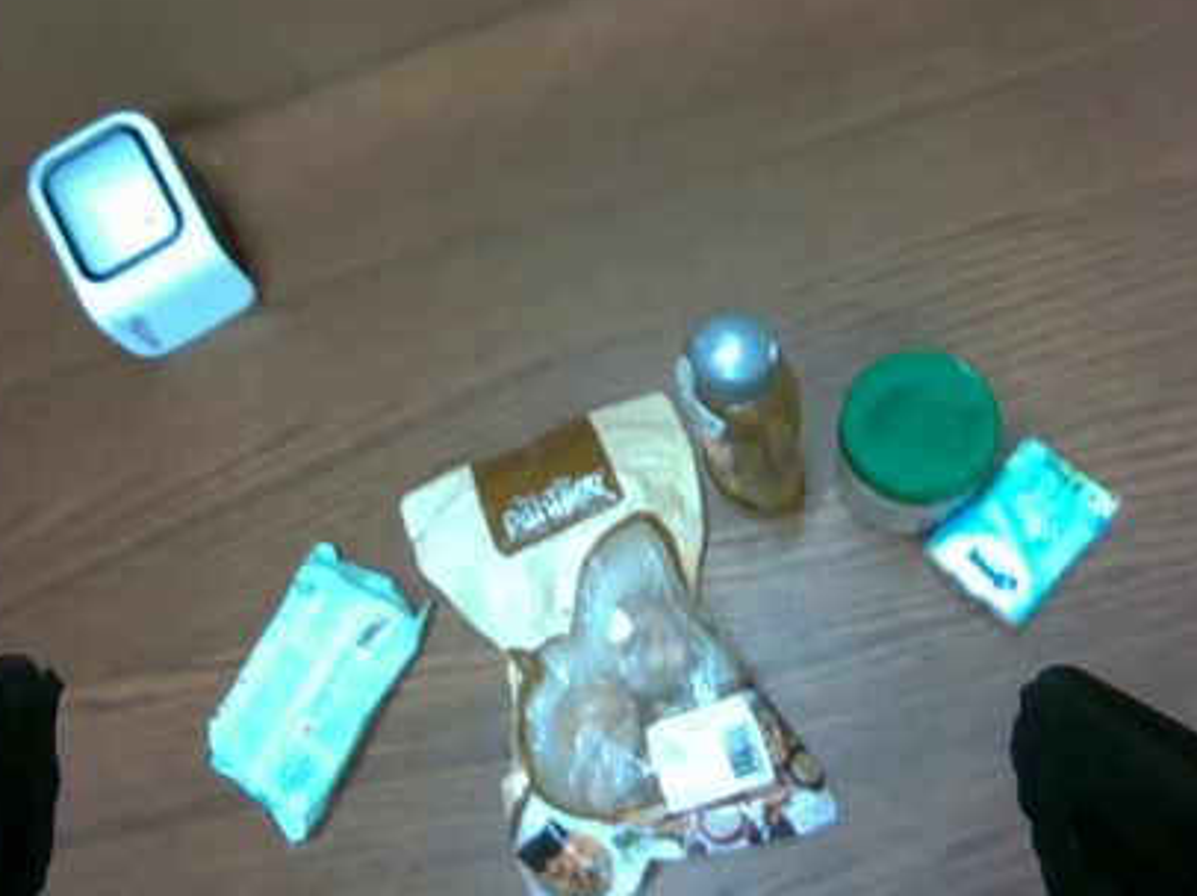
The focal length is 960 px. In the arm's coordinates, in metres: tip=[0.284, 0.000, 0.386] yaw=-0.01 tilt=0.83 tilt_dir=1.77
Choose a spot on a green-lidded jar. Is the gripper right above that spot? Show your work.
Green-lidded jar: at (918, 422)
Spot straight below the gripper: (740, 735)
Gap right in the image ≈ 0.084 m
Gap up in the image ≈ 0.124 m
Image right, in the arm's axes = (cos(yaw), sin(yaw)) = (cos(-0.01), sin(-0.01)) = (1.000, -0.010)
Image up, in the arm's axes = (-sin(yaw), cos(yaw)) = (0.010, 1.000)
Move = gap right · image right + gap up · image up = 0.084 · (1.000, -0.010) + 0.124 · (0.010, 1.000) = (0.085, 0.123) m
New position = tip + move = (0.284, 0.000) + (0.085, 0.123) = (0.369, 0.123) m
Length of the move = √(0.085² + 0.123²) = 0.150 m
Lined up (within 0.02 m)? 0.150 ≥ 0.02, so no
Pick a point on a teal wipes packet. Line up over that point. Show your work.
Teal wipes packet: at (337, 646)
Spot straight below the gripper: (740, 735)
Gap right in the image ≈ -0.203 m
Gap up in the image ≈ 0.042 m
Image right, in the arm's axes = (cos(yaw), sin(yaw)) = (cos(-0.01), sin(-0.01)) = (1.000, -0.010)
Image up, in the arm's axes = (-sin(yaw), cos(yaw)) = (0.010, 1.000)
Move = gap right · image right + gap up · image up = -0.203 · (1.000, -0.010) + 0.042 · (0.010, 1.000) = (-0.203, 0.044) m
New position = tip + move = (0.284, 0.000) + (-0.203, 0.044) = (0.081, 0.044) m
Length of the move = √((-0.203)² + 0.044²) = 0.208 m
Lined up to begin with (within 0.02 m)? 0.208 ≥ 0.02, so no
